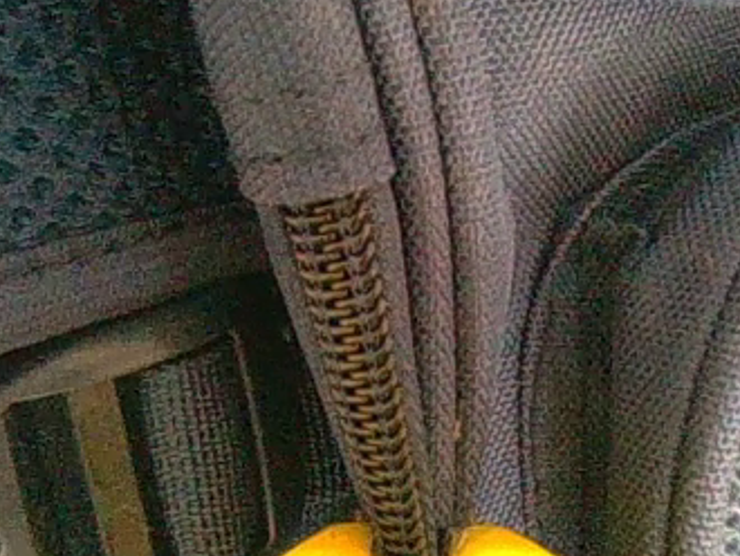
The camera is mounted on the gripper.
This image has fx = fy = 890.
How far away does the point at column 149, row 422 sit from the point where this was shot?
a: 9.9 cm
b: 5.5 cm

a

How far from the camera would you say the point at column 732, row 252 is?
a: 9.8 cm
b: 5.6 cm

a

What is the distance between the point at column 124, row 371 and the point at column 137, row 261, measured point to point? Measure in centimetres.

1.2 cm

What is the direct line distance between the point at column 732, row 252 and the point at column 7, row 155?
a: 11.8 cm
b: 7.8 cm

b

